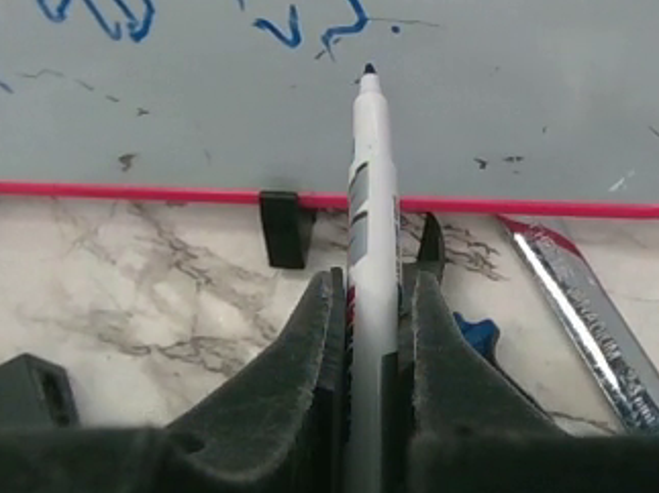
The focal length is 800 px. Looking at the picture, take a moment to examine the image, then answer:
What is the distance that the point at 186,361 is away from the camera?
290 millimetres

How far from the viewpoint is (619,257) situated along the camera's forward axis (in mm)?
265

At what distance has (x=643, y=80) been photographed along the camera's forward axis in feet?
0.688

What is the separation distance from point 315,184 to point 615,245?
10.5cm

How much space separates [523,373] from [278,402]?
0.602 ft

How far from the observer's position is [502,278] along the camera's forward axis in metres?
0.272

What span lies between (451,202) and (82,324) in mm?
143

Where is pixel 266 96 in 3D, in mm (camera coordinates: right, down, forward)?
(-19, -46, 245)

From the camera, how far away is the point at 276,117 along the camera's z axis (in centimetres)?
25.0

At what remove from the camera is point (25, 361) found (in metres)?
0.276

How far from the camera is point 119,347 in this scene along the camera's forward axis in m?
0.298

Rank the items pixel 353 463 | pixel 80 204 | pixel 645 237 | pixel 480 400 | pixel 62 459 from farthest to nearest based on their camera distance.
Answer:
pixel 80 204 > pixel 645 237 > pixel 353 463 > pixel 480 400 > pixel 62 459

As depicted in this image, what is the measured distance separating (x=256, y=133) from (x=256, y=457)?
191 mm

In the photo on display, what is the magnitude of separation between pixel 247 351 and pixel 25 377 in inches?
2.80

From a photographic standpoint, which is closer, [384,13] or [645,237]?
[384,13]

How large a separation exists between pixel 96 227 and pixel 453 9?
0.173 meters

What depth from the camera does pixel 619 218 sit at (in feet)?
0.884

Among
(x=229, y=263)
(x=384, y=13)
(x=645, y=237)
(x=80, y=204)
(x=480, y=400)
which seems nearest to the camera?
(x=480, y=400)

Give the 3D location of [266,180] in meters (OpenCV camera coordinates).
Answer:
(-0.021, -0.023, 0.272)

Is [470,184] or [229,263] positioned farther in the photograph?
[229,263]

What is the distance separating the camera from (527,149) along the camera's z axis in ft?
0.778

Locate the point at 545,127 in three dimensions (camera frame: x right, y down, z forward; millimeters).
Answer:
(64, -35, 229)

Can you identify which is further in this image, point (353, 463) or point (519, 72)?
point (519, 72)
